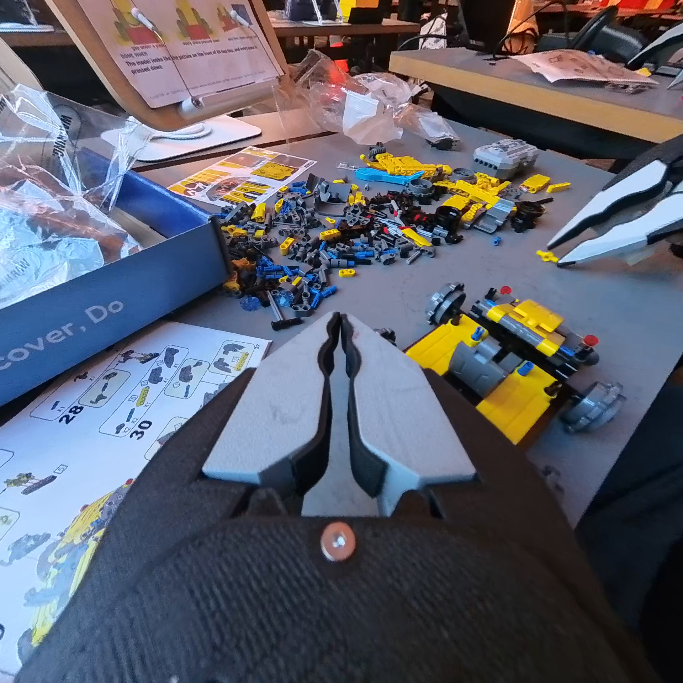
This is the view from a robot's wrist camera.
Prompt: nearer the camera? pixel (278,35) or pixel (276,314)
Response: pixel (276,314)

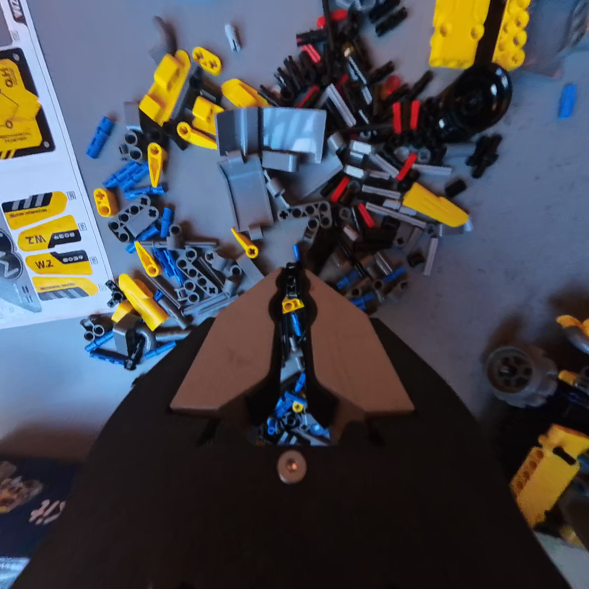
Prompt: nearer the camera? pixel (94,183) or pixel (62,365)
Response: pixel (94,183)

